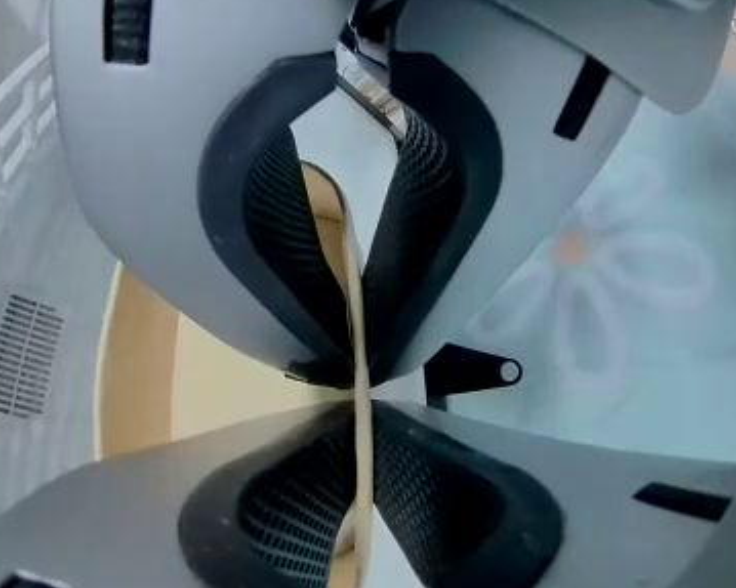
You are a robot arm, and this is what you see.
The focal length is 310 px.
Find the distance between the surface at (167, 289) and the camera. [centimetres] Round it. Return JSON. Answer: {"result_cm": 7}
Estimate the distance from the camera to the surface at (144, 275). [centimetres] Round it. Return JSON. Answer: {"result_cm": 6}
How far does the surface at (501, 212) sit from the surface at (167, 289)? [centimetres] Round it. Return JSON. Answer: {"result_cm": 8}
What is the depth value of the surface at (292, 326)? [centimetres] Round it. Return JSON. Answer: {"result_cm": 9}
